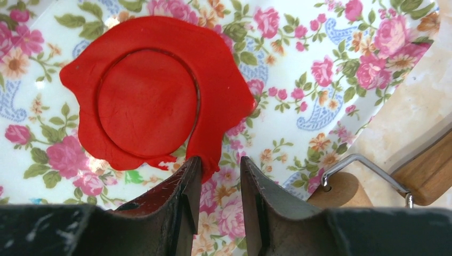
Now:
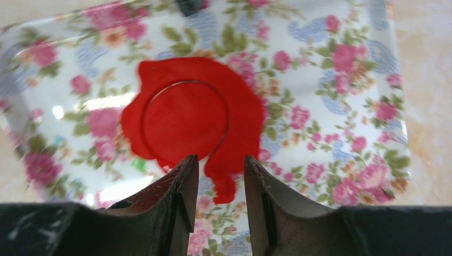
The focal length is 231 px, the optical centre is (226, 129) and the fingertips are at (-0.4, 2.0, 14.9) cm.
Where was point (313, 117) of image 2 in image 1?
[283, 11]
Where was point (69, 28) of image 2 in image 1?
out of view
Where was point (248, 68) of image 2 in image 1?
[176, 3]
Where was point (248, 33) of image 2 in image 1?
out of view
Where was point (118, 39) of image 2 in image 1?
[21, 62]
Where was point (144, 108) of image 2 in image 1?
[95, 116]
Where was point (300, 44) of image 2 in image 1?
out of view
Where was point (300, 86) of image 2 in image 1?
out of view
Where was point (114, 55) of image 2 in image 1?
[30, 82]
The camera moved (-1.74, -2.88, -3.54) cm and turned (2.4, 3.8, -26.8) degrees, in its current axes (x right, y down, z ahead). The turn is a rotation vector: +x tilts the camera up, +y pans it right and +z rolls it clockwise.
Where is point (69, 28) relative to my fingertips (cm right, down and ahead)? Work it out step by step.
In image 1: out of view, so can't triangulate
Depth: about 15.9 cm
Right of the camera: about -11.0 cm
Down from the camera: about -7.1 cm
From the fingertips = (right, down, depth) - fingertips = (-11.0, -7.1, 15.9) - (-0.4, 2.0, 14.9) = (-10.6, -9.1, 1.0) cm
Between the fingers? no
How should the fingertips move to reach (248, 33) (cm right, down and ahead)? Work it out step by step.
In image 1: out of view, so can't triangulate
Depth: about 18.0 cm
Right of the camera = (x - centre x) * depth / focal length = (248 - 226) * 18.0 / 231 = 1.7 cm
Down from the camera = (y - centre y) * depth / focal length = (33 - 129) * 18.0 / 231 = -7.5 cm
From the fingertips = (right, down, depth) - fingertips = (1.7, -7.5, 18.0) - (-0.4, 2.0, 14.9) = (2.1, -9.5, 3.1) cm
Between the fingers? no
